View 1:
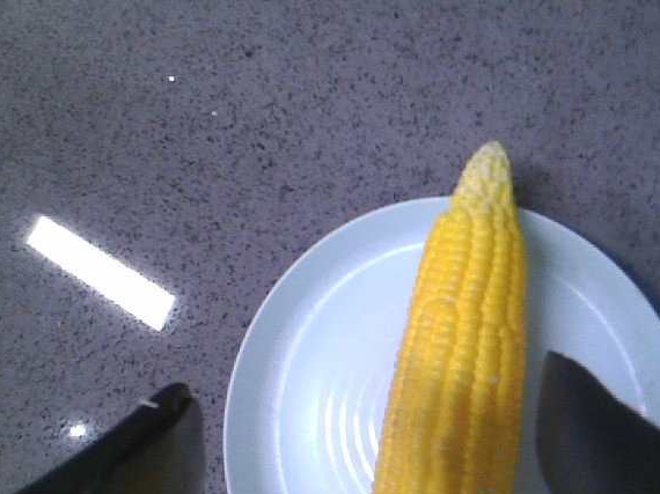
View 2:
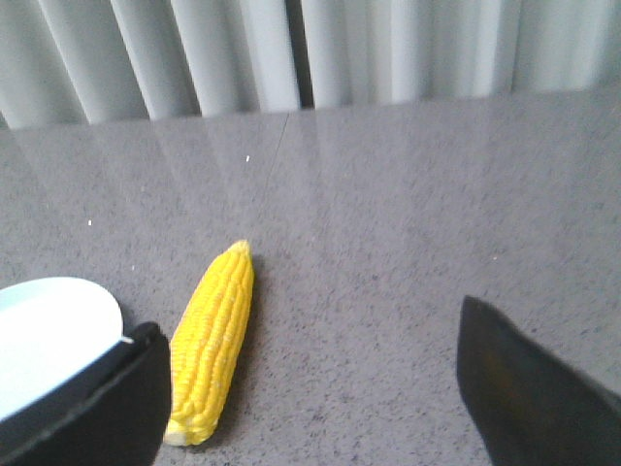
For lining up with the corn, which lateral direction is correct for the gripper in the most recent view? Left
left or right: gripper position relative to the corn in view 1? Left
